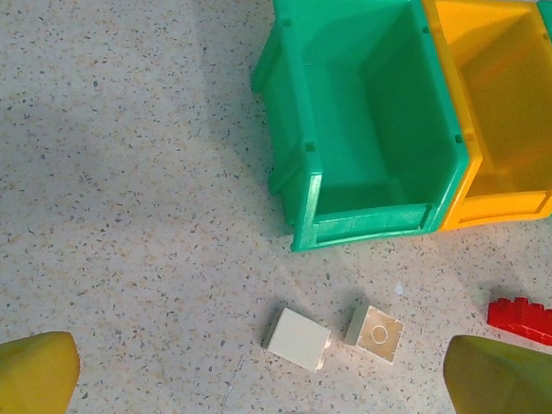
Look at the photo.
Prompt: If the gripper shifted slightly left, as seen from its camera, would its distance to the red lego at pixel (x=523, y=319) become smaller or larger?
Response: Larger

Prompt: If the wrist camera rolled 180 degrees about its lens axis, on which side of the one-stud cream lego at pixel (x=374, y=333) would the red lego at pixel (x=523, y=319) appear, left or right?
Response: Left

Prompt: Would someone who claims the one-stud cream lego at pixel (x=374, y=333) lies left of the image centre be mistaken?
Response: Yes

